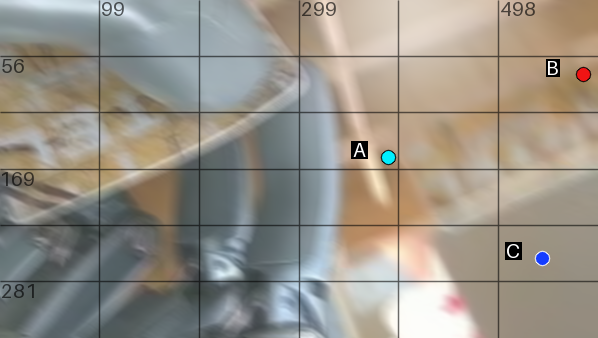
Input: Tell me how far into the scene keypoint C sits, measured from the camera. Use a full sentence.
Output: The camera is separated from keypoint C by 31.2cm.
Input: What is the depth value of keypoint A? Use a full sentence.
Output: Looking through the camera, keypoint A is about 20.4cm away.
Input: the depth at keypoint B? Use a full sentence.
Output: From the viewpoint of this photo, keypoint B is 20.3cm away.
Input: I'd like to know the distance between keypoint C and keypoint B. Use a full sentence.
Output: Keypoint B lies at a distance from keypoint C of about 12.9cm.
